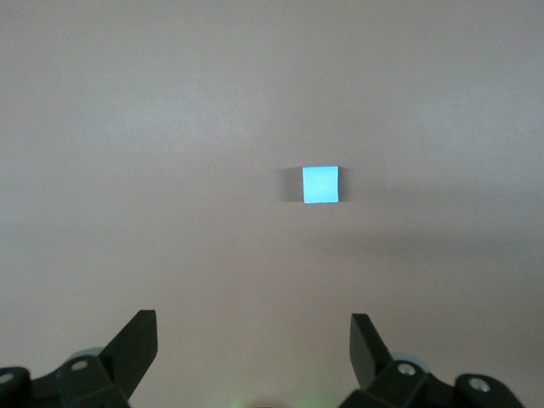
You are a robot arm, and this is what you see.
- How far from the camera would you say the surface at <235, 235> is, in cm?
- Around 64.8 cm.
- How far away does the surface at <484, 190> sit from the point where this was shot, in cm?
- The depth is 60.6 cm.
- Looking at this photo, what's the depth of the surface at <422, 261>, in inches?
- Maybe 25.0 in.
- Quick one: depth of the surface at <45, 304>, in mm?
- 697 mm or so.
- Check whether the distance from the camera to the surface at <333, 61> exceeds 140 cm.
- no
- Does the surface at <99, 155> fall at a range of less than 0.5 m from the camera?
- no
